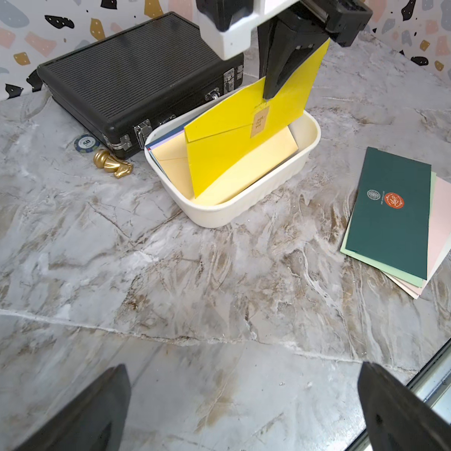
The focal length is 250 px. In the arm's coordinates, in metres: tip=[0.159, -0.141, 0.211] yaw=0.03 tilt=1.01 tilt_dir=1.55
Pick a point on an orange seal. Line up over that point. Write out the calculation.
Orange seal: pixel (392, 199)
Spot straight below the gripper: (227, 389)
Error right in the image ≈ 0.254 m
Error up in the image ≈ 0.245 m
Image right, in the arm's axes = (cos(yaw), sin(yaw)) = (cos(0.03), sin(0.03)) = (1.000, 0.030)
Image up, in the arm's axes = (-sin(yaw), cos(yaw)) = (-0.030, 1.000)
Move = error right × image right + error up × image up = 0.254 × (1.000, 0.030) + 0.245 × (-0.030, 1.000) = (0.247, 0.253) m
Target = tip + move = (0.159, -0.141) + (0.247, 0.253) = (0.406, 0.112) m
Distance to move = √(0.247² + 0.253²) = 0.354 m
Lined up to begin with (within 0.02 m)? 0.354 ≥ 0.02, so no
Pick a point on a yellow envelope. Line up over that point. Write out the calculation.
Yellow envelope: pixel (245, 119)
Spot straight below the gripper: (227, 389)
Error right in the image ≈ 0.009 m
Error up in the image ≈ 0.252 m
Image right, in the arm's axes = (cos(yaw), sin(yaw)) = (cos(0.03), sin(0.03)) = (1.000, 0.030)
Image up, in the arm's axes = (-sin(yaw), cos(yaw)) = (-0.030, 1.000)
Move = error right × image right + error up × image up = 0.009 × (1.000, 0.030) + 0.252 × (-0.030, 1.000) = (0.001, 0.252) m
Target = tip + move = (0.159, -0.141) + (0.001, 0.252) = (0.160, 0.111) m
Distance to move = √(0.001² + 0.252²) = 0.252 m
Lined up to begin with (within 0.02 m)? 0.252 ≥ 0.02, so no
